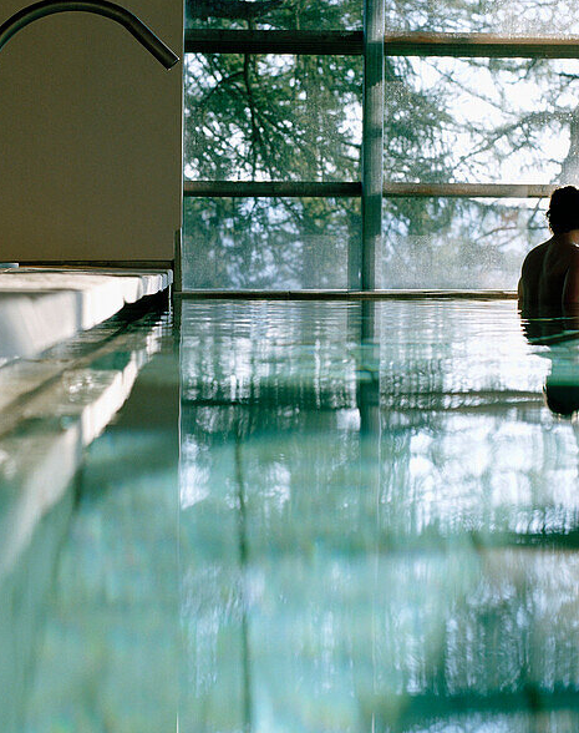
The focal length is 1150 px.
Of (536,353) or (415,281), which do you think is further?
(415,281)

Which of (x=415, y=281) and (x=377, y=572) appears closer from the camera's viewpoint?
(x=377, y=572)

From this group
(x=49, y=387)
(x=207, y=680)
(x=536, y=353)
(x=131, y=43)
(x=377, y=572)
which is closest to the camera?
(x=207, y=680)

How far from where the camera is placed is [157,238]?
21.4ft

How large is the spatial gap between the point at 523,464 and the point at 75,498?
0.29 meters

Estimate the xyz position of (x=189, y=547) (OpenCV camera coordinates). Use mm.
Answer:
(-44, 80, 516)

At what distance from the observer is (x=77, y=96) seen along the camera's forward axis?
6.43 metres

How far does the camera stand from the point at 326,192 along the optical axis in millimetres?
6770

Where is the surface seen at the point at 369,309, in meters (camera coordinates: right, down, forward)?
(0.32, -0.23, 4.57)

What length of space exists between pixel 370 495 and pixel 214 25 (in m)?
6.37

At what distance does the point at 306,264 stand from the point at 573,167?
1.71 metres

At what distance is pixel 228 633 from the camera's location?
1.26 ft

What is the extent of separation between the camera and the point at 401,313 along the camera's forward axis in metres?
4.22

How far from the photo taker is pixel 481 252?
6.86 m

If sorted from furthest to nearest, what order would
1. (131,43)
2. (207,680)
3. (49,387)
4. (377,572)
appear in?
(131,43) → (49,387) → (377,572) → (207,680)

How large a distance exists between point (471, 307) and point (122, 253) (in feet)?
7.44

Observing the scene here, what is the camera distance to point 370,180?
6740 millimetres

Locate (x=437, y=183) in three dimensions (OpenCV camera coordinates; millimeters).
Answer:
(881, -1085, 6802)

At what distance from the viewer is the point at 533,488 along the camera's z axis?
2.16 ft

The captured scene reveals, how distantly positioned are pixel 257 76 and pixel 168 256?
1178 millimetres

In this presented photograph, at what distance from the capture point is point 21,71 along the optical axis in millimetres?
6400

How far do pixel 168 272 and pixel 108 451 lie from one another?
387 cm

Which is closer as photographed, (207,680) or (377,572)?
(207,680)
